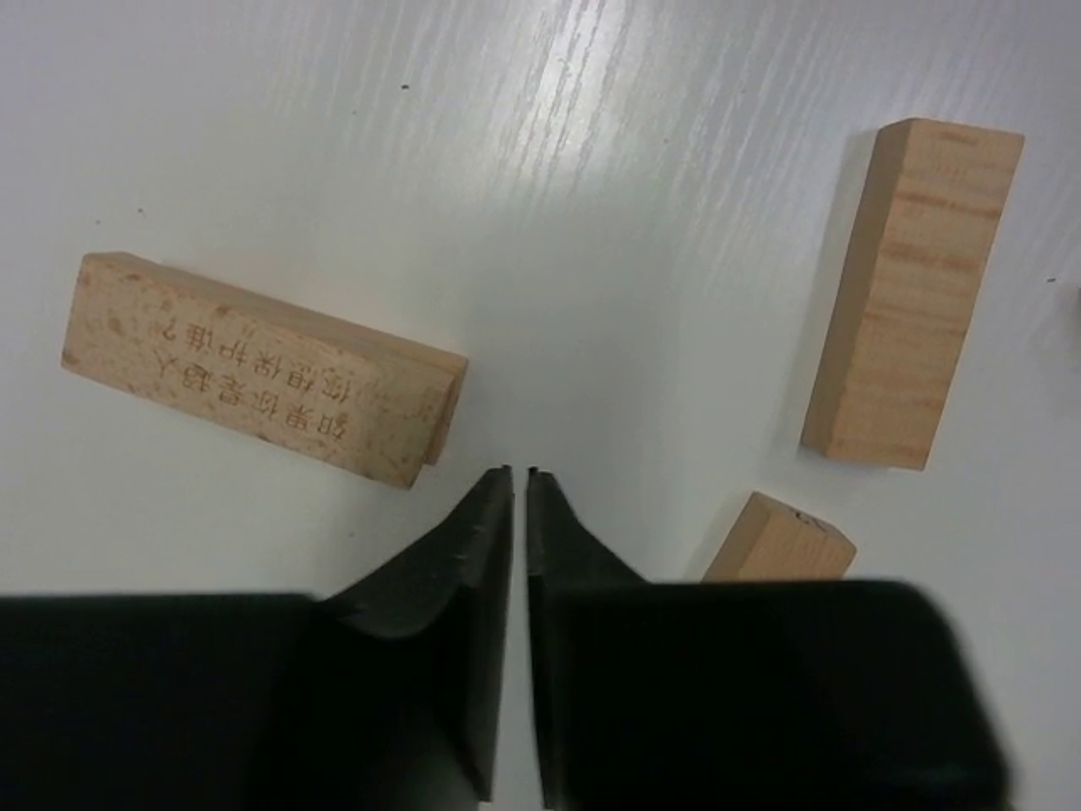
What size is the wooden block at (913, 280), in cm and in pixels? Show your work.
True span ≈ 7.4 cm
Opposite edges: (866, 461), (954, 124)
Span in pixels = sqrt((954 - 866)^2 + (461 - 124)^2) = 348 px
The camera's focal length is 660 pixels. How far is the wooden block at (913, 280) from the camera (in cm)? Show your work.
Depth = focal length * true span / span in pixels = 660 * 7.4 / 348 = 14.0 cm
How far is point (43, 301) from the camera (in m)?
0.156
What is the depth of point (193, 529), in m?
0.171
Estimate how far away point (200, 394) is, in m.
0.134
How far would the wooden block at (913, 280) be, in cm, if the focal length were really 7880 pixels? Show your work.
Depth = focal length * true span / span in pixels = 7880 * 7.4 / 348 = 167.6 cm
